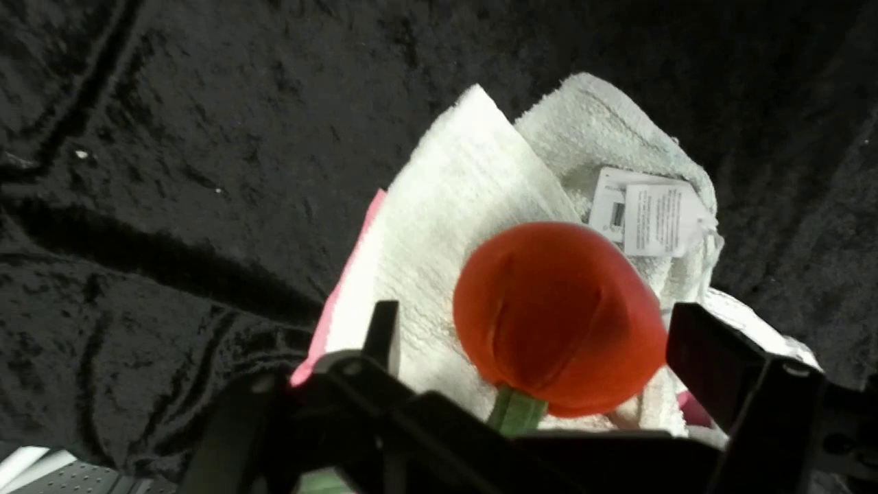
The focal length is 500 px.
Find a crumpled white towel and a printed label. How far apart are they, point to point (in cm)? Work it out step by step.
Crumpled white towel: pixel (439, 226), depth ≈ 23.4 cm
Printed label: pixel (656, 217), depth ≈ 23.1 cm
Gap in the image plane ≈ 10.0 cm
Depth gap = 23.4 − 23.1 = 0.3 cm
Straight-line distance = √(gap in the image plane² + depth gap²) = √(10.0² + 0.3²) = 10.0 cm
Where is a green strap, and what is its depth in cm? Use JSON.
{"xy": [517, 411], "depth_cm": 19.3}
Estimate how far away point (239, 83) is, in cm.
25.0
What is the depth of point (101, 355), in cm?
31.7
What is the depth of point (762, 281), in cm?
26.2
